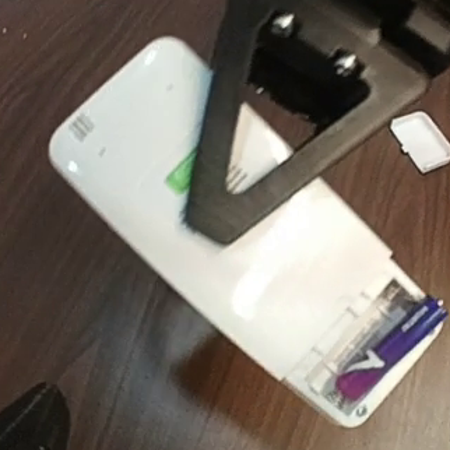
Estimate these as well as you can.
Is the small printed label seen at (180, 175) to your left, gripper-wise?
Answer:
yes
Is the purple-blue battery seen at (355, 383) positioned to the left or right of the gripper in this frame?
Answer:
right
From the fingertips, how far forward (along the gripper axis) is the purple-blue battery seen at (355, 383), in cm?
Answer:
about 3.7cm
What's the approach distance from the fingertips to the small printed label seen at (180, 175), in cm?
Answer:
about 6.0cm
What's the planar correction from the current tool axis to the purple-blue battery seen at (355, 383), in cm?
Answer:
right 3.2cm, down 3.3cm
